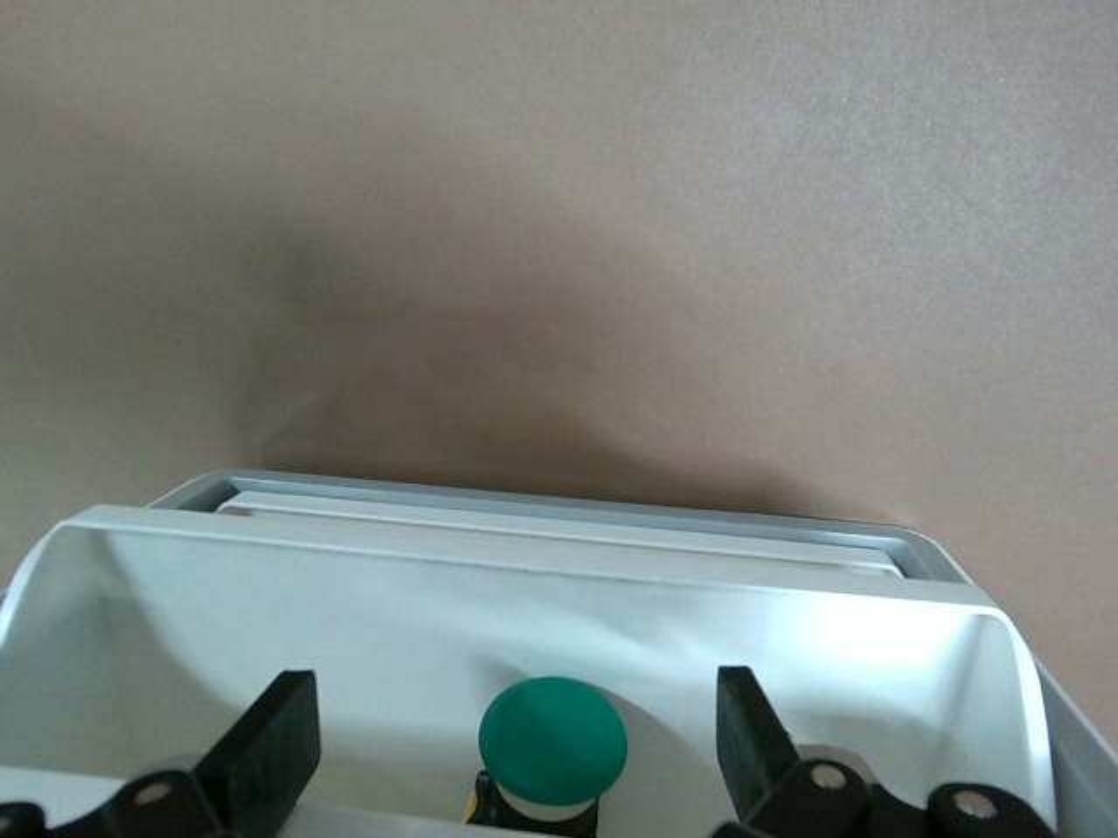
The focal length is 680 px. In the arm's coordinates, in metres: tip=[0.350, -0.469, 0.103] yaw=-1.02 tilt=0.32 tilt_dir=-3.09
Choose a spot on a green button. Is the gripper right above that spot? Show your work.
Green button: at (554, 742)
Spot straight below the gripper: (536, 634)
Gap right in the image ≈ 0.008 m
Gap up in the image ≈ -0.017 m
Image right, in the arm's axes = (cos(yaw), sin(yaw)) = (cos(-1.02), sin(-1.02)) = (0.523, -0.852)
Image up, in the arm's axes = (-sin(yaw), cos(yaw)) = (0.852, 0.523)
Move = gap right · image right + gap up · image up = 0.008 · (0.523, -0.852) + (-0.017) · (0.852, 0.523) = (-0.010, -0.016) m
Goal = tip + move = (0.350, -0.469) + (-0.010, -0.016) = (0.340, -0.485) m
Length of the move = √((-0.010)² + (-0.016)²) = 0.019 m
Lined up (within 0.02 m)? 0.019 < 0.02, so yes
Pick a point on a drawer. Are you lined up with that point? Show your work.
Drawer: at (526, 611)
Spot straight below the gripper: (536, 634)
Gap right in the image ≈ -0.002 m
Gap up in the image ≈ 0.007 m
Image right, in the arm's axes = (cos(yaw), sin(yaw)) = (cos(-1.02), sin(-1.02)) = (0.523, -0.852)
Image up, in the arm's axes = (-sin(yaw), cos(yaw)) = (0.852, 0.523)
Move = gap right · image right + gap up · image up = -0.002 · (0.523, -0.852) + 0.007 · (0.852, 0.523) = (0.005, 0.005) m
Goal = tip + move = (0.350, -0.469) + (0.005, 0.005) = (0.355, -0.464) m
Length of the move = √(0.005² + 0.005²) = 0.007 m
Lined up (within 0.02 m)? 0.007 < 0.02, so yes
